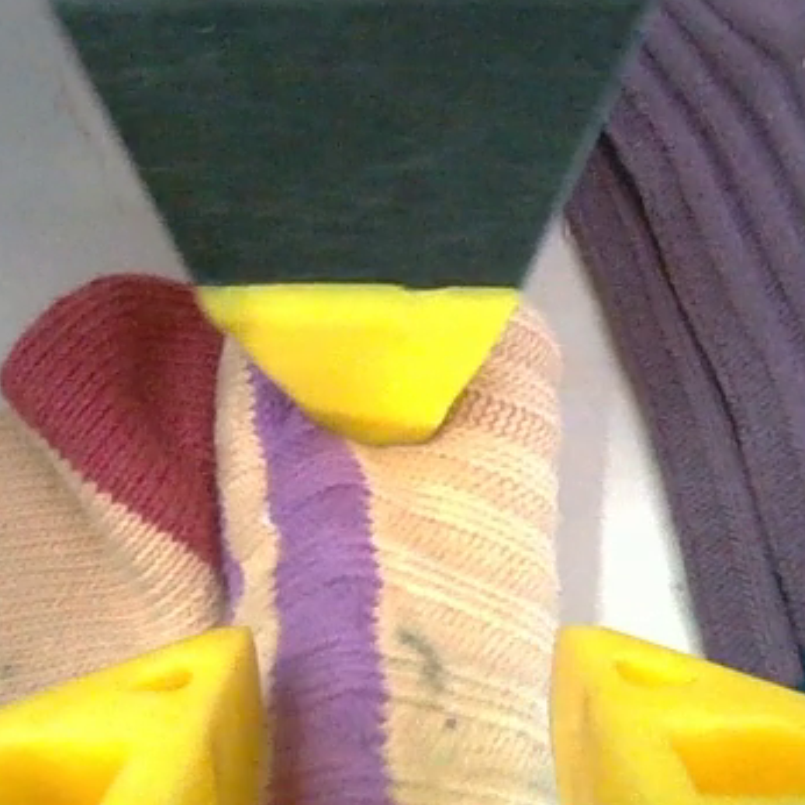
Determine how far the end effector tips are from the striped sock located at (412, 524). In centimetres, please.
2.3
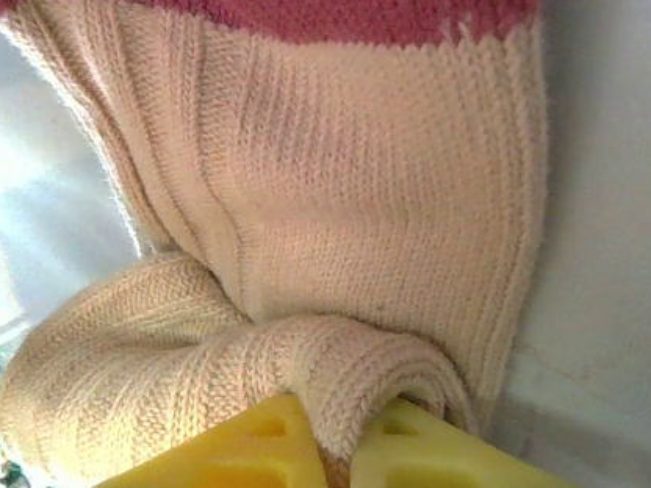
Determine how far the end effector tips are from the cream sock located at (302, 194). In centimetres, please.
3.7
